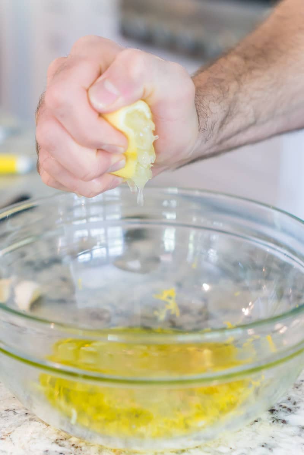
lens-to-squeezed lemon half located at column 137, row 143 distance: 20 inches.
